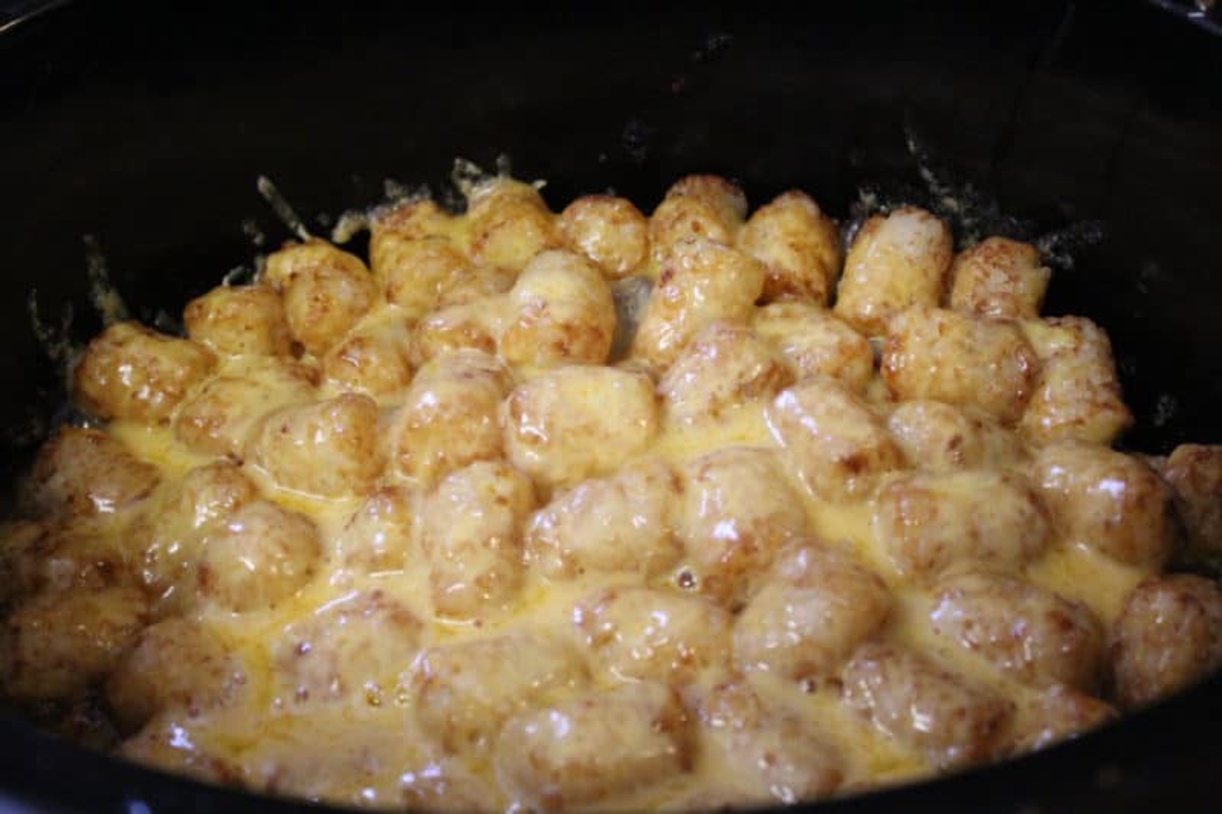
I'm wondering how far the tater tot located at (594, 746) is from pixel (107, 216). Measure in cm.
roughly 16.6 centimetres
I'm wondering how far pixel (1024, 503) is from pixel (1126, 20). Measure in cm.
roughly 9.7 centimetres
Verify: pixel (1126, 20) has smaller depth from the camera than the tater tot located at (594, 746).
no
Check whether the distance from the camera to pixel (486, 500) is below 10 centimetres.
no
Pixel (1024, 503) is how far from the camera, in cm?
roughly 31.9 centimetres
